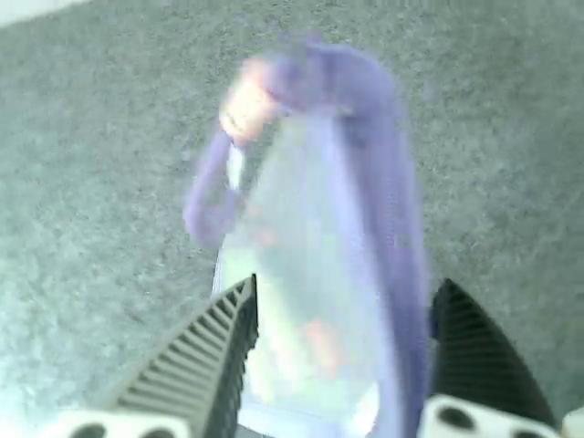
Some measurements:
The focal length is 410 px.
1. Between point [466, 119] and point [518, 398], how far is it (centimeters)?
33.6 cm.
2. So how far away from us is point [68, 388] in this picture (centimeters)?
27.9 cm.
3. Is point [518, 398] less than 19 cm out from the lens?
Yes.
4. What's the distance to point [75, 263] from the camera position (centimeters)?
31.1 cm.
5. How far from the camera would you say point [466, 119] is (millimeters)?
369 mm.
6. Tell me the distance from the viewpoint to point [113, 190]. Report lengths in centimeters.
33.5 cm.
